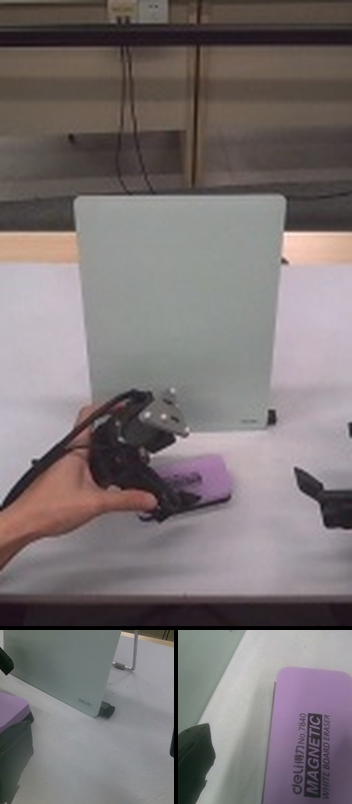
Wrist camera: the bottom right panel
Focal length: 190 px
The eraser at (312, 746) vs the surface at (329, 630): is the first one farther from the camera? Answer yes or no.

No

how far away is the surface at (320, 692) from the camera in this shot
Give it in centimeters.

Looks like 11.7 cm.

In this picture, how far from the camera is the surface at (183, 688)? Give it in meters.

It's about 0.124 m away.

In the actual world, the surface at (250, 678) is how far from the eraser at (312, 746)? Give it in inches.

Roughly 3.0 in.

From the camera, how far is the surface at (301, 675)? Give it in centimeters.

The depth is 12.1 cm.

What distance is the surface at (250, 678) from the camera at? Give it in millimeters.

The depth is 152 mm.

